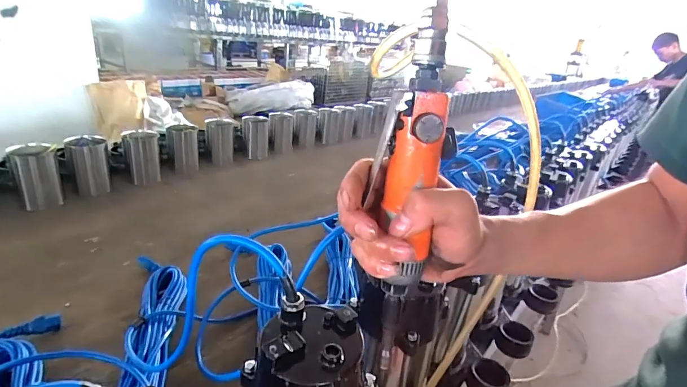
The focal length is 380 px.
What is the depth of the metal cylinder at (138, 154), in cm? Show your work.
Edge pixels: (140, 129), (140, 185)
Physical size ~ 15.6 cm
Apparent size = 185 - 129 = 56 px
Depth = focal length * physical size / apparent size = 380 * 15.6 / 56 = 105.9 cm
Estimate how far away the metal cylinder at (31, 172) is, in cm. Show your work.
Edge pixels: (30, 142), (39, 210)
Physical size ~ 16.0 cm
Apparent size = sqrt((39 - 30)**2 + (210 - 142)**2) = 69 px
Depth = focal length * physical size / apparent size = 380 * 16.0 / 69 = 88.1 cm
